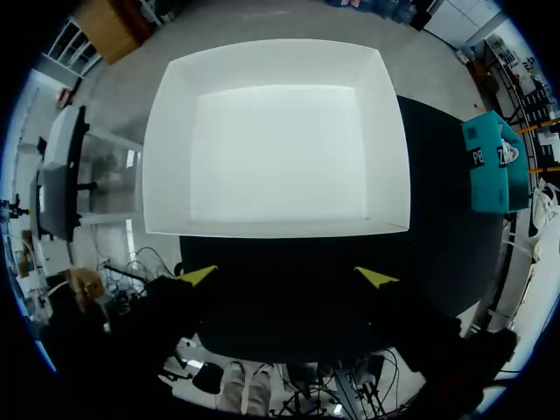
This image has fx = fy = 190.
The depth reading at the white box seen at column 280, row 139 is 0.346 meters.
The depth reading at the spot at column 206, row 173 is 0.349 meters.
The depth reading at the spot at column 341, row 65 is 0.271 meters.
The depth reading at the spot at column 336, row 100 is 0.341 meters.
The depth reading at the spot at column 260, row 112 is 0.344 meters.
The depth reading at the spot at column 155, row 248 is 1.154 meters.
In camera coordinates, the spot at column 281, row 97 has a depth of 0.342 meters.
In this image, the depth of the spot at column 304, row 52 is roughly 0.245 meters.
